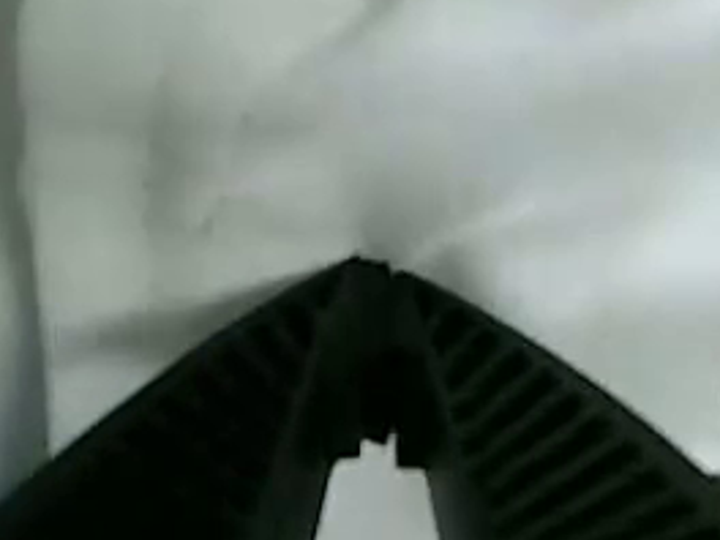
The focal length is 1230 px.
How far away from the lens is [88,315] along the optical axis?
14.6 cm

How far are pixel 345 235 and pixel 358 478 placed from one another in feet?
0.099

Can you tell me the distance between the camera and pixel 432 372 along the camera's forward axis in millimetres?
128

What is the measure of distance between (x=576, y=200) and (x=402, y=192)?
0.070ft

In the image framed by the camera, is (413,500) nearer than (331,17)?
No

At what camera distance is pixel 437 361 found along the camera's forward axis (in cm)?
13.0

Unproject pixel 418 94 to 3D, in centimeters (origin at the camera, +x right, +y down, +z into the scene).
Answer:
(0.6, -2.0, 13.7)

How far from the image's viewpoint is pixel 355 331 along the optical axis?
13.6cm

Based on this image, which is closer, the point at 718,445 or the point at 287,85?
the point at 287,85

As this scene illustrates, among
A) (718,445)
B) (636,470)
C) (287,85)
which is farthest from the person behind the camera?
(718,445)

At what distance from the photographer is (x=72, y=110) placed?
0.132m

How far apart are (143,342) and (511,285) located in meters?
0.044

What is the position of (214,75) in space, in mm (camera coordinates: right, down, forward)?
(-16, -21, 131)

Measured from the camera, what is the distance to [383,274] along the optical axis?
0.145 metres

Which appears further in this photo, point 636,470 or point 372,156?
point 372,156

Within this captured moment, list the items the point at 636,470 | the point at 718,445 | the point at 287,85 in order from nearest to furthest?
1. the point at 636,470
2. the point at 287,85
3. the point at 718,445

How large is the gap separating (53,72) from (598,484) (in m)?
0.069

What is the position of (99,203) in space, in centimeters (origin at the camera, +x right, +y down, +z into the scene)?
(-2.9, -0.8, 14.0)

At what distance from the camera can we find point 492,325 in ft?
0.438

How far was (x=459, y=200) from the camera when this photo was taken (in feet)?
0.477

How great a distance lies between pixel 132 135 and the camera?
13.6cm

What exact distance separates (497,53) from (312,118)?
0.022m

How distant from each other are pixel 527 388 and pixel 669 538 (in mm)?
25
